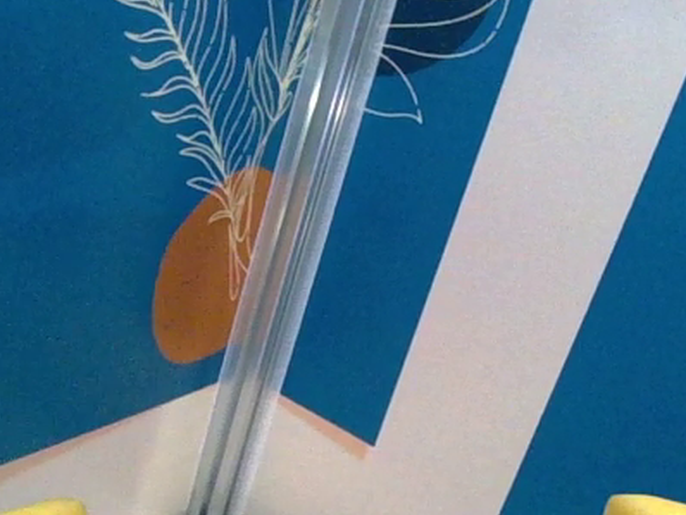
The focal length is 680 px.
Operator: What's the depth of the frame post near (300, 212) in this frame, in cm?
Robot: Close to 54.4cm.
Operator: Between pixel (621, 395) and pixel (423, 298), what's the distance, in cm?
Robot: I get 15.5cm.
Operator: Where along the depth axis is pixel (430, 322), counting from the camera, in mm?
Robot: Around 519mm.
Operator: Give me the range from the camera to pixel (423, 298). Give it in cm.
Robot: Its depth is about 52.1cm.
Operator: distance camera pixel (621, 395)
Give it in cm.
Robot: Maybe 45.6cm.
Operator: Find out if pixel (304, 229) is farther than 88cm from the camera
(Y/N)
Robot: N
